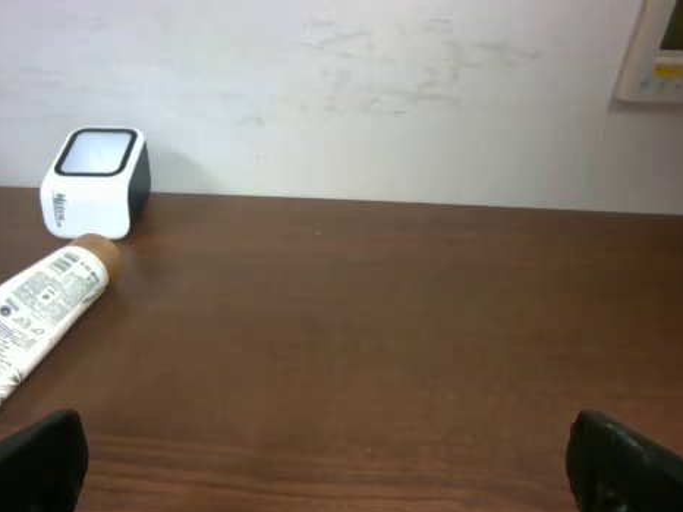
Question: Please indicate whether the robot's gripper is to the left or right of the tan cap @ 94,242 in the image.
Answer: right

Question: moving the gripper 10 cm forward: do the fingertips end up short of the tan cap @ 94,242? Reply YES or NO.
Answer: YES

